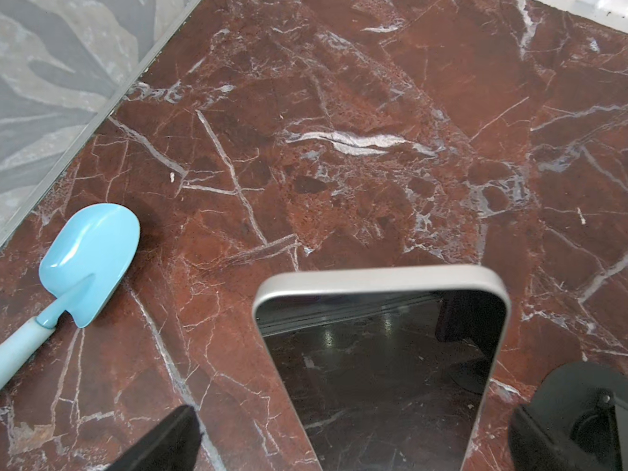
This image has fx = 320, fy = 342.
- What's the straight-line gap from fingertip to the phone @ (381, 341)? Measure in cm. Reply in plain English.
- The phone @ (381, 341) lies roughly 2.6 centimeters from the fingertips.
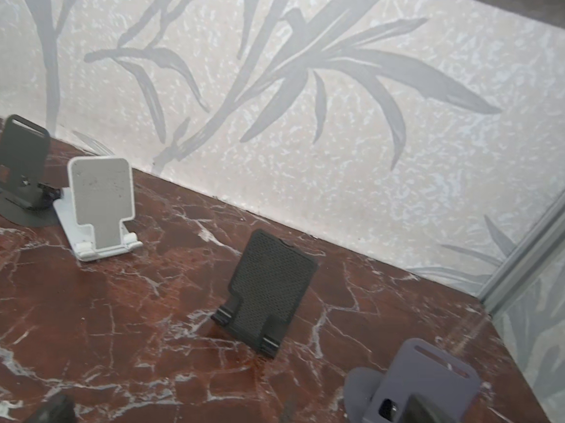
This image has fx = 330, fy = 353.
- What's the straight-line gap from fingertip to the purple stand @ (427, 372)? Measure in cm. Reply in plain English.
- The purple stand @ (427, 372) lies roughly 23.4 centimeters from the fingertips.
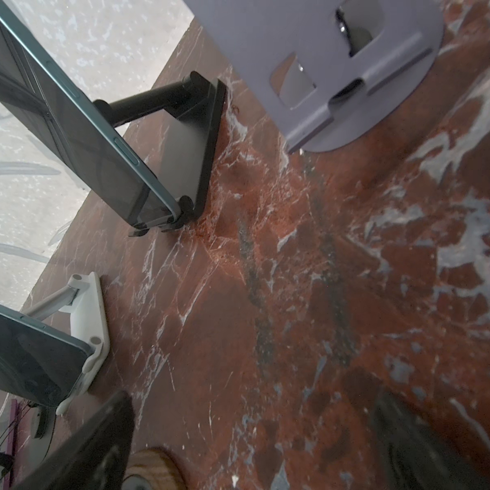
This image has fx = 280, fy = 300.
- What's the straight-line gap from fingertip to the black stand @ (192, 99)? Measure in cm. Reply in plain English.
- The black stand @ (192, 99) lies roughly 22.4 centimeters from the fingertips.
